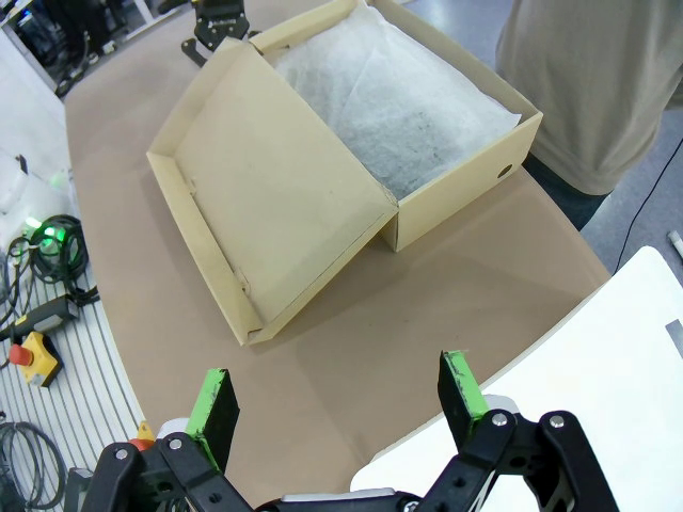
What's the front-to-back distance from pixel 642,89 to pixel 25,265, relative to the camera in millimetres? 269
Kindly provide the distance between pixel 612,341 and pixel 177,124. [millimetres] 589
distance camera pixel 612,341
[millimetres] 260
If I'm looking through this camera, how far away is pixel 217,33 in millimetres? 476
How far from the camera would you say pixel 177,124 is in millimetres? 505
Depth reading at pixel 199,85 in millimetres? 472
